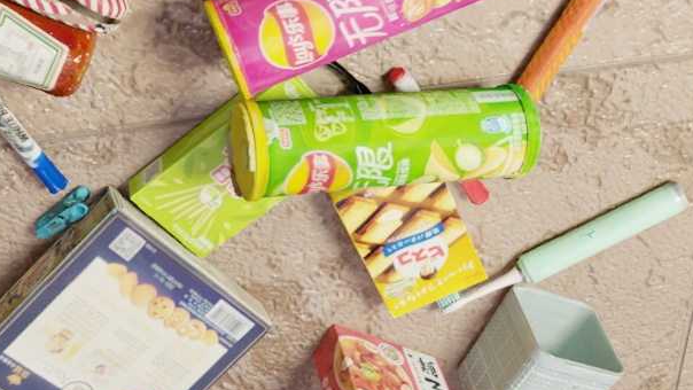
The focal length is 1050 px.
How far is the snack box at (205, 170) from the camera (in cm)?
79.9
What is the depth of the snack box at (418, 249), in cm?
85.3
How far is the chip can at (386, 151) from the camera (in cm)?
75.0
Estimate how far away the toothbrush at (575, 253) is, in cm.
89.0
